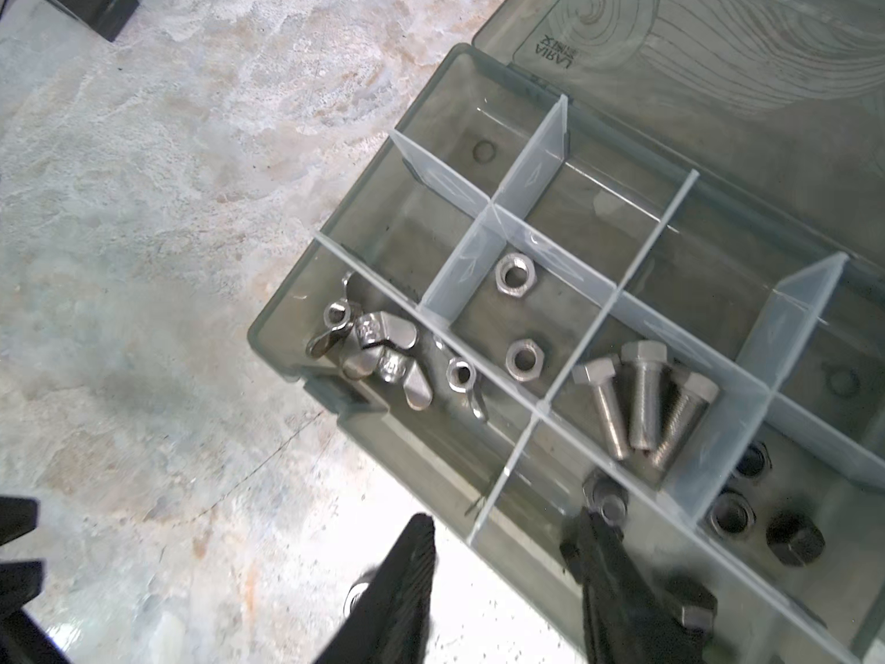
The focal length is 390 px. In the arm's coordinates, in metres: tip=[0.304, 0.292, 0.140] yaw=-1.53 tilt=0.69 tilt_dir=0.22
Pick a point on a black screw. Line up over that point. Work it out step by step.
Black screw: at (605, 498)
Going straight down, the gripper lands at: (531, 457)
Error right in the picture ≈ 0.037 m
Error up in the picture ≈ -0.016 m
Picture right, in the arm's axes = (cos(yaw), sin(yaw)) = (cos(-1.53), sin(-1.53)) = (0.041, -0.999)
Picture up, in the arm's axes = (-sin(yaw), cos(yaw)) = (0.999, 0.041)
Move = error right · picture right + error up · picture up = 0.037 · (0.041, -0.999) + (-0.016) · (0.999, 0.041) = (-0.014, -0.038) m
New position = tip + move = (0.304, 0.292) + (-0.014, -0.038) = (0.290, 0.254) m
Distance to move = √((-0.014)² + (-0.038)²) = 0.040 m
Lined up already (within 0.02 m)? 0.040 ≥ 0.02, so no
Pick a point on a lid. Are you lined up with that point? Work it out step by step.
Lid: at (774, 88)
Going straight down, the gripper lands at: (531, 457)
Error right in the picture ≈ 0.152 m
Error up in the picture ≈ 0.203 m
Picture right, in the arm's axes = (cos(yaw), sin(yaw)) = (cos(-1.53), sin(-1.53)) = (0.041, -0.999)
Picture up, in the arm's axes = (-sin(yaw), cos(yaw)) = (0.999, 0.041)
Move = error right · picture right + error up · picture up = 0.152 · (0.041, -0.999) + 0.203 · (0.999, 0.041) = (0.209, -0.144) m
New position = tip + move = (0.304, 0.292) + (0.209, -0.144) = (0.513, 0.148) m
Distance to move = √(0.209² + (-0.144)²) = 0.254 m
Lined up (within 0.02 m)? 0.254 ≥ 0.02, so no
